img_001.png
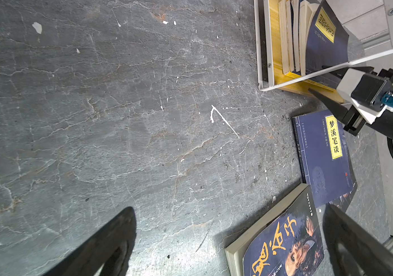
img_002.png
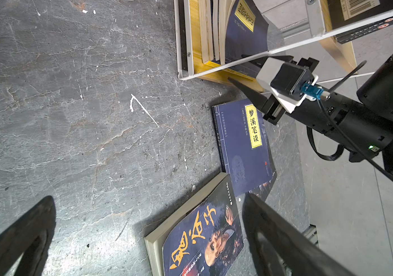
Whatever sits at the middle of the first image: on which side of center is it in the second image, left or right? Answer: Left
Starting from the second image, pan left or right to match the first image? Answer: Left
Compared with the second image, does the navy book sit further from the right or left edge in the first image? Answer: Left
